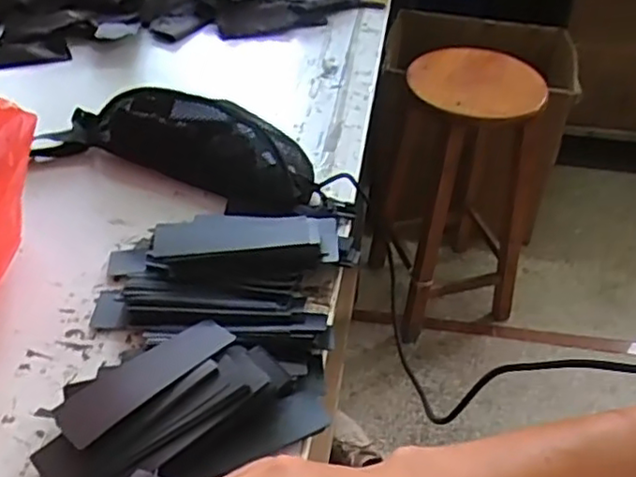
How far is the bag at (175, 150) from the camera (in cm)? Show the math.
Opposite edges: (35, 137), (312, 195)
Real size: about 34.0 cm
Apparent size = sqrt((312 - 35)^2 + (195 - 137)^2) = 283 px
Focal length: about 650 px
Distance from the camera = focal length * real size / apparent size = 650 * 34.0 / 283 = 78.1 cm
